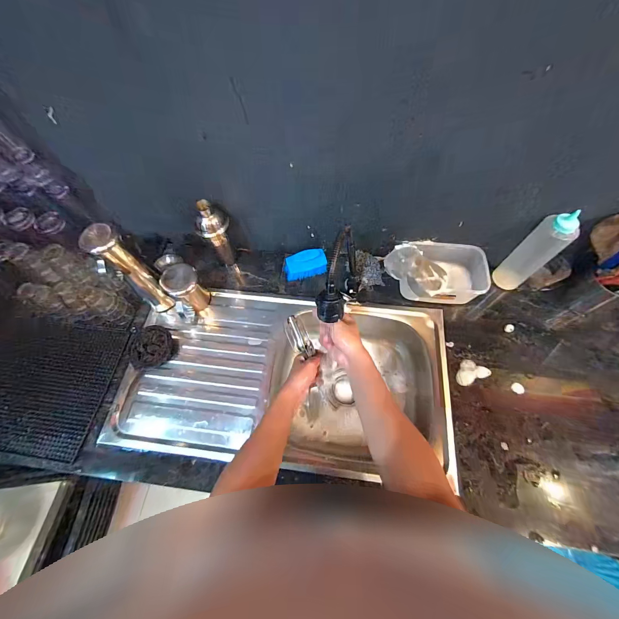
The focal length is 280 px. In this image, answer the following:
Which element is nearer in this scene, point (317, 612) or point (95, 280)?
point (95, 280)

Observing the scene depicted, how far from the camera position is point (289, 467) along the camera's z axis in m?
0.569

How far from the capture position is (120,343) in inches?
27.74

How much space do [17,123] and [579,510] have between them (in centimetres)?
132.7

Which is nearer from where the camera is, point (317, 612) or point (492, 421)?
point (492, 421)

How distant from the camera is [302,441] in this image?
2.274ft

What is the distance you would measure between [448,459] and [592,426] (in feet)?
1.062

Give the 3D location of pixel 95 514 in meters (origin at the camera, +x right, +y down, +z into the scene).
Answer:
(-0.858, 0.823, 1.138)

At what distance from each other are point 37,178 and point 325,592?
1300mm

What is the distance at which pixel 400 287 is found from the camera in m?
0.740

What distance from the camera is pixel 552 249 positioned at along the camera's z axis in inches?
24.72

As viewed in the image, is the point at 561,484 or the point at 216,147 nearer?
the point at 561,484

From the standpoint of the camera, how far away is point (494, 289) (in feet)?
2.572

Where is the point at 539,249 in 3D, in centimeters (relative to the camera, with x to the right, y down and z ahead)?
(52.9, -13.7, 65.1)

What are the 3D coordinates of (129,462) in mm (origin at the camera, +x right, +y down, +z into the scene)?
(-366, 310, 575)

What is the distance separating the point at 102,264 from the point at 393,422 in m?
0.605

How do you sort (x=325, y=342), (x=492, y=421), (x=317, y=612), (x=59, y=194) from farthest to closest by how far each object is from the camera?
1. (x=317, y=612)
2. (x=59, y=194)
3. (x=492, y=421)
4. (x=325, y=342)

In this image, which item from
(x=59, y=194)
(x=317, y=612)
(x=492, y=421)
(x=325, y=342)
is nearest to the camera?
(x=325, y=342)

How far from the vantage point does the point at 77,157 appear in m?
0.638

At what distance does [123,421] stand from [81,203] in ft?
1.744

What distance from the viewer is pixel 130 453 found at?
22.92 inches

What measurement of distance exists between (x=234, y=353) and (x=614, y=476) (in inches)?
32.63

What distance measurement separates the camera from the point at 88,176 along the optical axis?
0.668 meters
